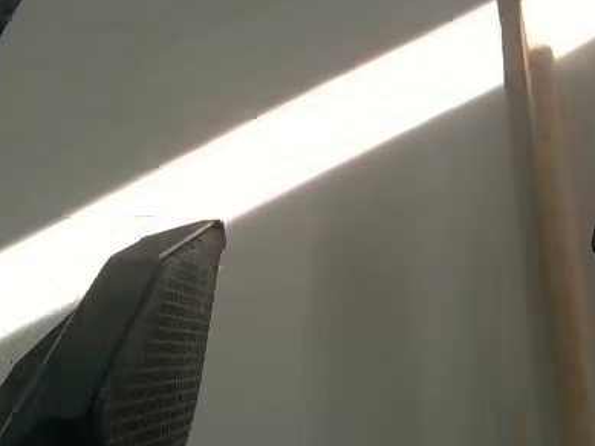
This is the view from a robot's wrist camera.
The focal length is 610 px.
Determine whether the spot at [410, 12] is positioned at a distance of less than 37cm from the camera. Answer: Yep
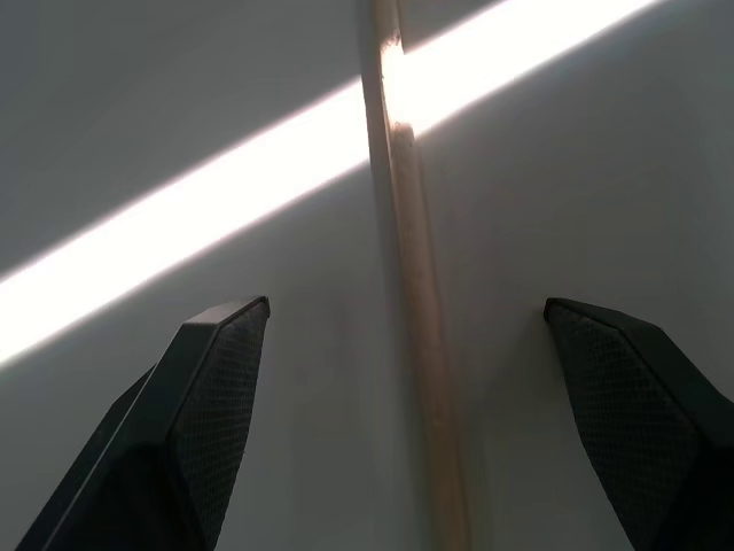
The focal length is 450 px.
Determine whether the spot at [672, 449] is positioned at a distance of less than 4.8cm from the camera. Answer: Nope
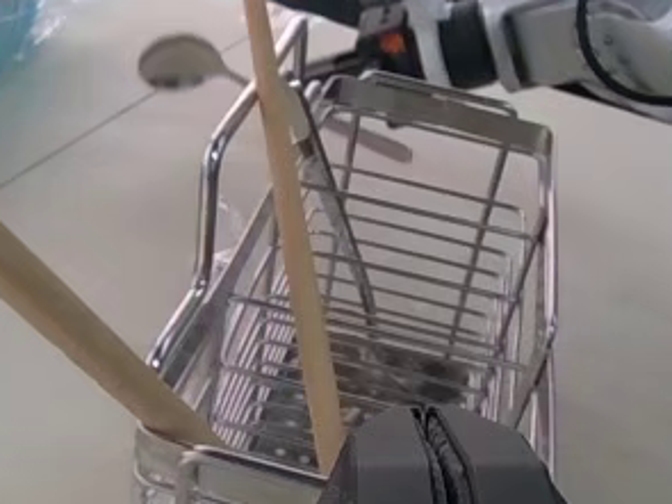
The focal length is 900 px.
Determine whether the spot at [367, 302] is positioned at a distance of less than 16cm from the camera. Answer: Nope
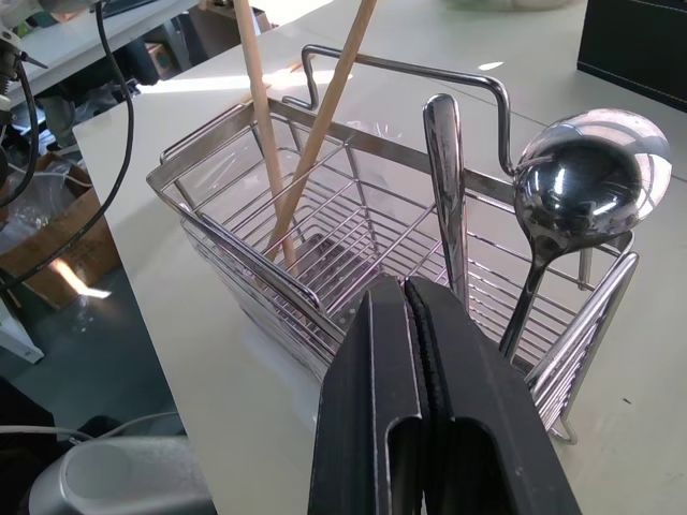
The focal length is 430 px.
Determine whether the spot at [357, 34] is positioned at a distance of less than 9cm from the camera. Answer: Nope
